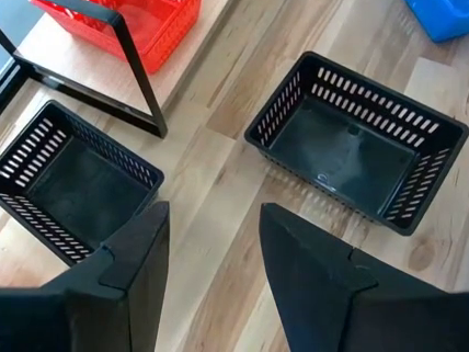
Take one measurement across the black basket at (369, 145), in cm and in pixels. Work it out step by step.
Real span: about 15.9 cm
Edges: (274, 92), (441, 184)
Span in pixels = sqrt((441 - 274)^2 + (184 - 92)^2) = 191 px
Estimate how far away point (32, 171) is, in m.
0.392
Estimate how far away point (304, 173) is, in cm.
33.0
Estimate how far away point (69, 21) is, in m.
0.374
